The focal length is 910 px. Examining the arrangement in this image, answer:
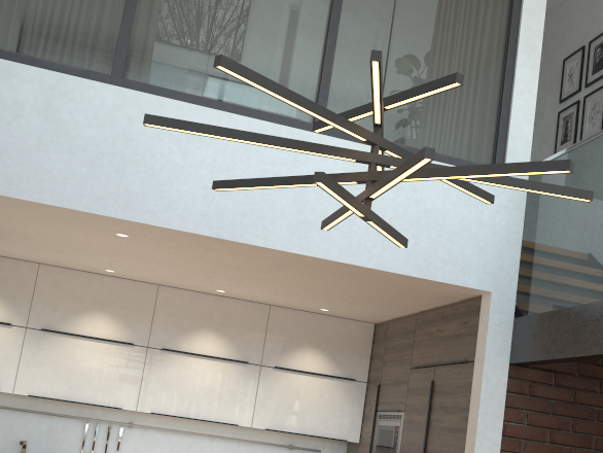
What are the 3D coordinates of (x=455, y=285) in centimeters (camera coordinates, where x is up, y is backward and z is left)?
(-34, -522, -89)

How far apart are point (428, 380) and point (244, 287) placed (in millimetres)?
1454

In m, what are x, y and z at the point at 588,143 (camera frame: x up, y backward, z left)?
(0.45, -4.92, -1.56)

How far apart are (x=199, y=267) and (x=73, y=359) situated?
1412 mm

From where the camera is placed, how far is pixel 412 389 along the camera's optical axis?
6164 millimetres

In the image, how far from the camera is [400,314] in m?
6.58

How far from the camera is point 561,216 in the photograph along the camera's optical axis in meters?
5.04

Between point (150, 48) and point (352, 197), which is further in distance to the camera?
point (150, 48)

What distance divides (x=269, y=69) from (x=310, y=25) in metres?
0.38

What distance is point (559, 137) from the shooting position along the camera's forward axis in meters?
7.73

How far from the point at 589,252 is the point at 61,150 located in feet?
9.12

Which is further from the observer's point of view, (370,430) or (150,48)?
(370,430)

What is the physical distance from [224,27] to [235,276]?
1.66 metres

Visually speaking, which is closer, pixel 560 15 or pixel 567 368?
pixel 567 368

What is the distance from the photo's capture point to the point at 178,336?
22.4 ft

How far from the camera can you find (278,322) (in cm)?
703

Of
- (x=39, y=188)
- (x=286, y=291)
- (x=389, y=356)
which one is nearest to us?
(x=39, y=188)

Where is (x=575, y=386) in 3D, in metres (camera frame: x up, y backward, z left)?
(-0.94, -5.27, -1.62)

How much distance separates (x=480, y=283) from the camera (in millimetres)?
5236

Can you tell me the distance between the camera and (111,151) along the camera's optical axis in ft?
15.9

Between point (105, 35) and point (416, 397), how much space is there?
3020mm

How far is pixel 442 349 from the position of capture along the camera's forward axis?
19.0 ft

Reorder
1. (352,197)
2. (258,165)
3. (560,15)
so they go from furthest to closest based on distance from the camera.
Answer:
(560,15), (258,165), (352,197)
